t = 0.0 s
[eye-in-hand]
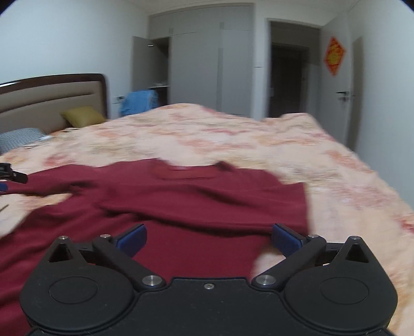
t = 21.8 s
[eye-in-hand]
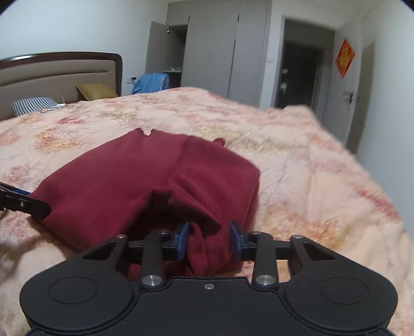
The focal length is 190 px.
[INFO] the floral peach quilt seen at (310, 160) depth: 40 centimetres
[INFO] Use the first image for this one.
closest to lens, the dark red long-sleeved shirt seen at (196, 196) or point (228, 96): the dark red long-sleeved shirt seen at (196, 196)
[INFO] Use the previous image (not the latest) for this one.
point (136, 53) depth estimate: 246 centimetres
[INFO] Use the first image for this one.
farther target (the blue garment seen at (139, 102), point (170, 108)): the blue garment seen at (139, 102)
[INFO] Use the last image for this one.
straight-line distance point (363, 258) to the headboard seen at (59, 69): 224 centimetres
